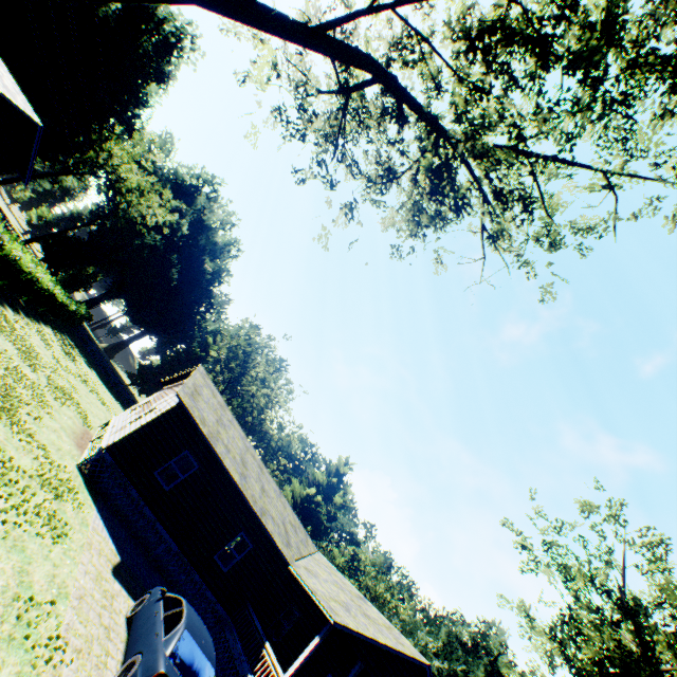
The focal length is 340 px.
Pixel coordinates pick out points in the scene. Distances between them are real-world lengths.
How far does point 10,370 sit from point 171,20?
67.7 metres

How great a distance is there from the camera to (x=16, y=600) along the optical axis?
6.20 meters

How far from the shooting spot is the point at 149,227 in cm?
5853

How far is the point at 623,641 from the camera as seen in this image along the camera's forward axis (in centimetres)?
1934

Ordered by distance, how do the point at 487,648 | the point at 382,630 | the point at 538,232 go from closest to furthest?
the point at 538,232 < the point at 382,630 < the point at 487,648

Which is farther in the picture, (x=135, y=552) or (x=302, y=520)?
(x=302, y=520)

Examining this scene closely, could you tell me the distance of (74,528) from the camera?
10.1m

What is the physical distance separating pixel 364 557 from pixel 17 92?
278ft

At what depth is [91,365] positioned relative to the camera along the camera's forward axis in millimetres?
39750

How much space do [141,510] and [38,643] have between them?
373 inches

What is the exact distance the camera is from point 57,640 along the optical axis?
257 inches

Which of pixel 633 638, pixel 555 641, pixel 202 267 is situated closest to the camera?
pixel 633 638

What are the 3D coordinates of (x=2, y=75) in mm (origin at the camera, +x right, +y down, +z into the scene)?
(-18107, -14172, 18250)

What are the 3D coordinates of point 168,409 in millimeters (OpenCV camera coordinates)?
(-7731, 3251, 15414)

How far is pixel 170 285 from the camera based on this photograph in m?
54.8

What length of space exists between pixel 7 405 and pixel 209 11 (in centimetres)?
1264

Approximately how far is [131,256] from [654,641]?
68.5m

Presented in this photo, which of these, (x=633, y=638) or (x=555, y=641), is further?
(x=555, y=641)

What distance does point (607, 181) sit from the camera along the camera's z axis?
1076cm

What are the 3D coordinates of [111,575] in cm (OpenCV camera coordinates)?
(-696, 728, 1038)

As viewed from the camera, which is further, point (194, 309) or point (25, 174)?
point (194, 309)

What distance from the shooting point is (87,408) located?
22.4 m

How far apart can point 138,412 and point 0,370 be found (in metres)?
7.66
